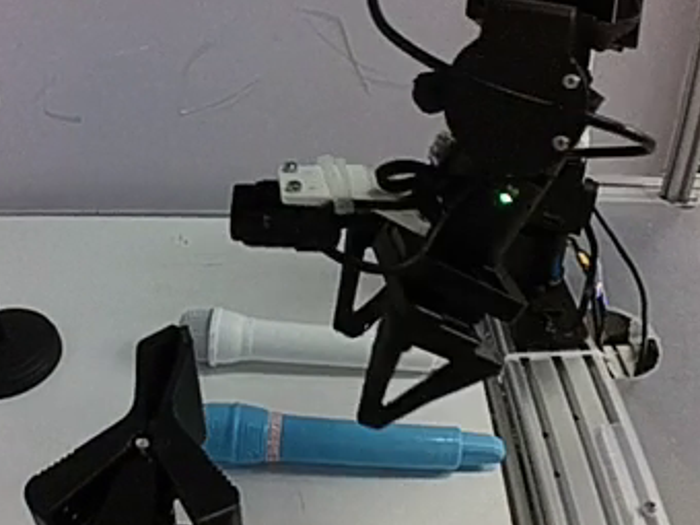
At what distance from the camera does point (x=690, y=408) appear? 55 cm
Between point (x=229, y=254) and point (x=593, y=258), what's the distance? 37 cm
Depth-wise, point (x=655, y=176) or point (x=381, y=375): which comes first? point (x=381, y=375)
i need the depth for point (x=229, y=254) 73 cm
